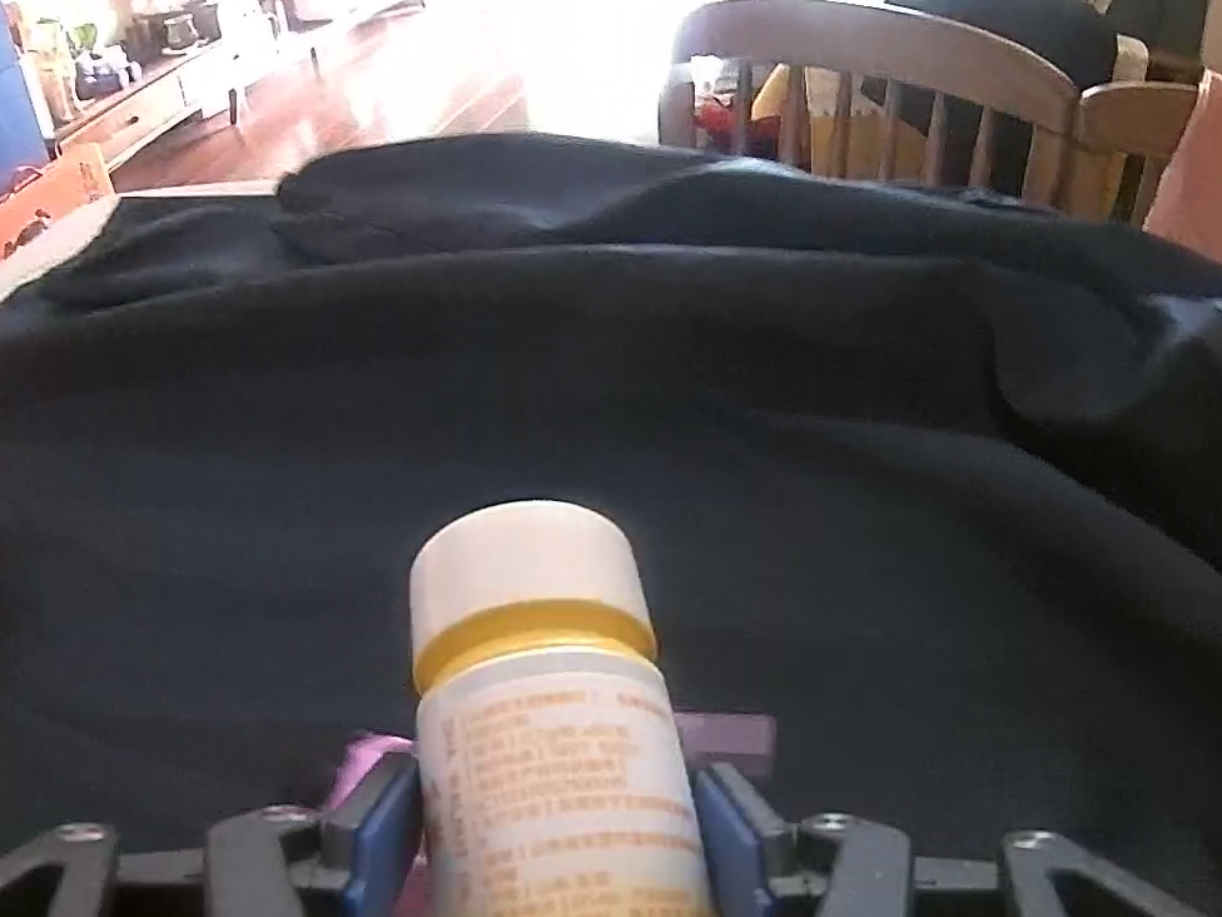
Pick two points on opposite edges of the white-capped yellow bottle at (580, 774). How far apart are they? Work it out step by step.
Physical size ≈ 3.6 cm
Edges: (424, 792), (685, 763)
Apparent size = sqrt((685 - 424)^2 + (792 - 763)^2) = 263 px
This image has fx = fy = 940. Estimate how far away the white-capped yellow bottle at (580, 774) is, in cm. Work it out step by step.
Depth = focal length * physical size / apparent size = 940 * 3.6 / 263 = 12.9 cm
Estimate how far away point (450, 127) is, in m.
2.728
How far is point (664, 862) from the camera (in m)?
0.113
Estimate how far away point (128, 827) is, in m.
0.271
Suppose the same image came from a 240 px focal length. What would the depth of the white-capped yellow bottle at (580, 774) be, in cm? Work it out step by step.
Depth = focal length * physical size / apparent size = 240 * 3.6 / 263 = 3.3 cm
